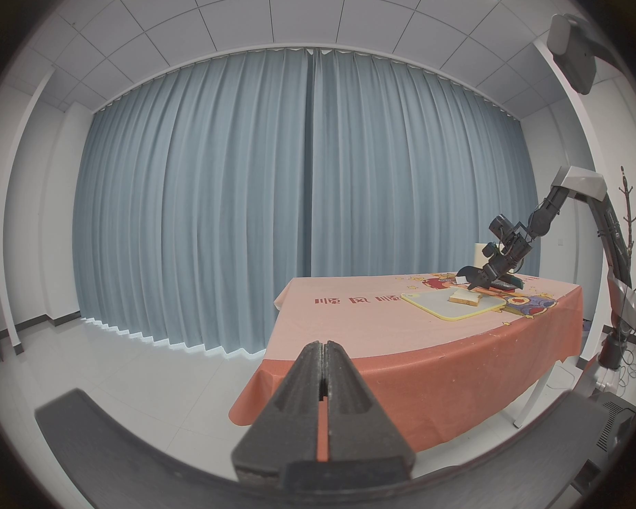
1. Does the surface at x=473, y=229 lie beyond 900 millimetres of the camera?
yes
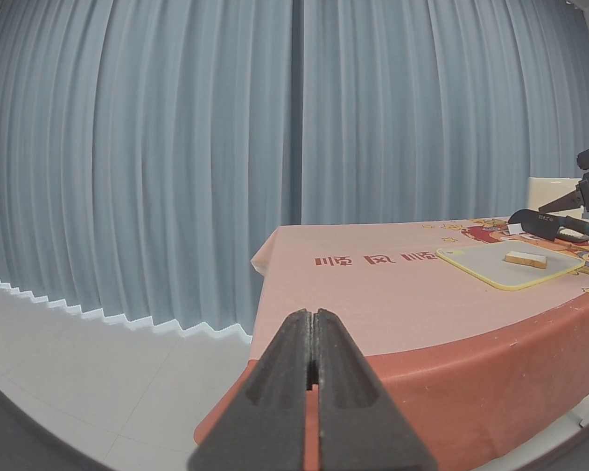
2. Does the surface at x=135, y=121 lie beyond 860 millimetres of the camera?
yes
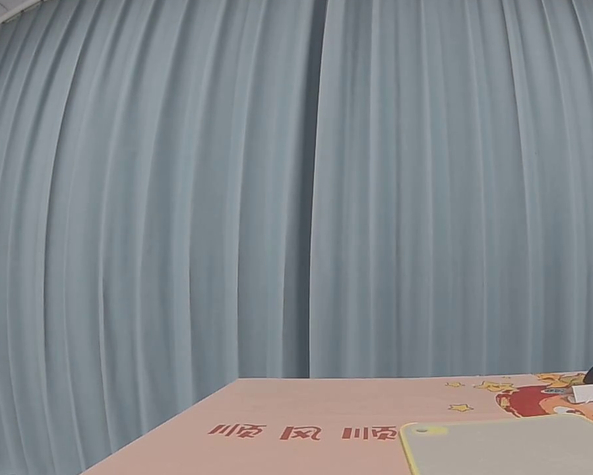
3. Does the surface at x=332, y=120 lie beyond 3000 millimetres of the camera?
no
